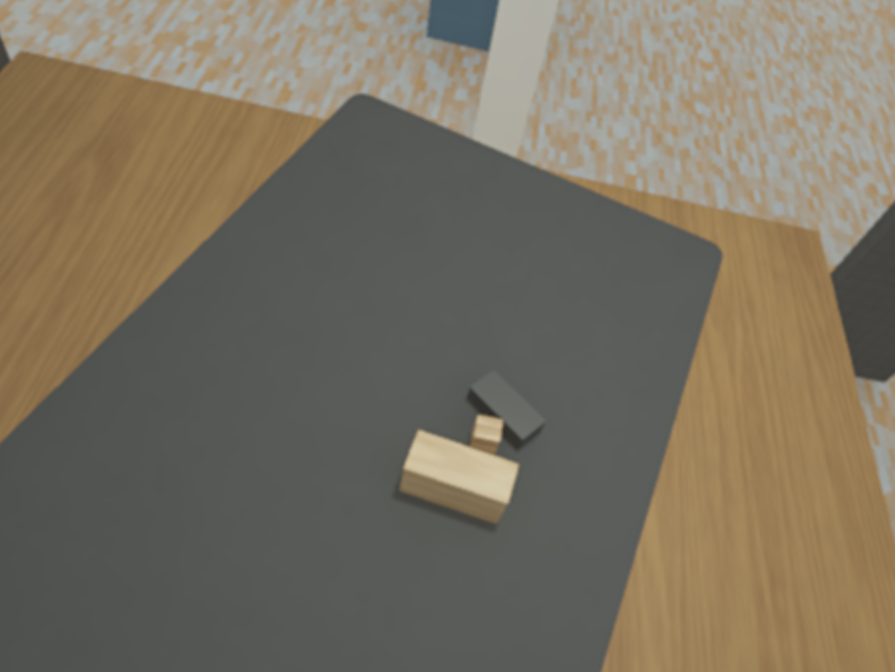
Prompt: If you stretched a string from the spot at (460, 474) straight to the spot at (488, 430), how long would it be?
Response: 4.9cm.

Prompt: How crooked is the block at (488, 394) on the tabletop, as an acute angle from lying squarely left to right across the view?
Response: 48 degrees.

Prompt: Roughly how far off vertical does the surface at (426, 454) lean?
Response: 90 degrees.

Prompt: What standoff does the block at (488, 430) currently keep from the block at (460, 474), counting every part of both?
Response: 1.7cm.

